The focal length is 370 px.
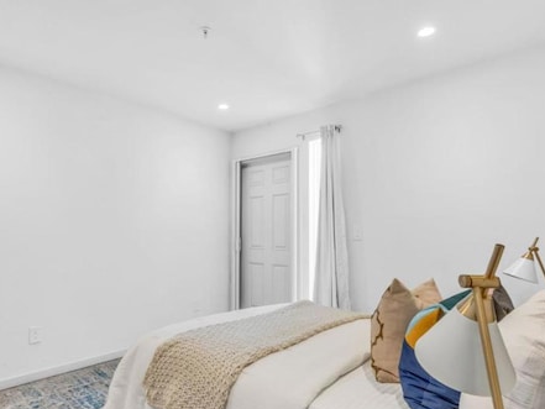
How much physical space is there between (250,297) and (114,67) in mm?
2893

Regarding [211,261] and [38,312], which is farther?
[211,261]

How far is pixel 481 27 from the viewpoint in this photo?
8.31 ft

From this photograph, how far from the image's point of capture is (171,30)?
7.77ft

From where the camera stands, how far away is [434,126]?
3.18m

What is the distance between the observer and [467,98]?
3.03 metres

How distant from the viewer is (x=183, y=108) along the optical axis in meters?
3.77

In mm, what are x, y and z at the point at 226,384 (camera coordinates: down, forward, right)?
(727, 1449, -187)

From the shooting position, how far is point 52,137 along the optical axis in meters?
2.97

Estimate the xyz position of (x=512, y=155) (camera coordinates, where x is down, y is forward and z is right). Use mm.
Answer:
(-338, 2831, 1671)

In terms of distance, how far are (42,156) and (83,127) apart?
1.48 feet

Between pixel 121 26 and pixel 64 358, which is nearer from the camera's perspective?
pixel 121 26

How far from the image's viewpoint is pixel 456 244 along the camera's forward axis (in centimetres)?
303

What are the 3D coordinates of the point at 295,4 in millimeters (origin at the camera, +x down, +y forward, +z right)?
(-1113, 2169, 120)

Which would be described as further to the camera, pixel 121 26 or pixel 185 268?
pixel 185 268

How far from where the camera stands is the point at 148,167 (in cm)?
368

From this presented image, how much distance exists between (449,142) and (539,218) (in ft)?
2.68

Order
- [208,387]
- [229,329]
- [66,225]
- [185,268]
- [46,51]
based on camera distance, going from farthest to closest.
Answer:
[185,268]
[66,225]
[46,51]
[229,329]
[208,387]

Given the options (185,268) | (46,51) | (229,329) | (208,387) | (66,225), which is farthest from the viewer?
(185,268)

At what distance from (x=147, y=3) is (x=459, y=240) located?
8.91ft

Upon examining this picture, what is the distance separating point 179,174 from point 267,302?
5.82 ft

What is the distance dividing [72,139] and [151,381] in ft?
7.51

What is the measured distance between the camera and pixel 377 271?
3.39 meters
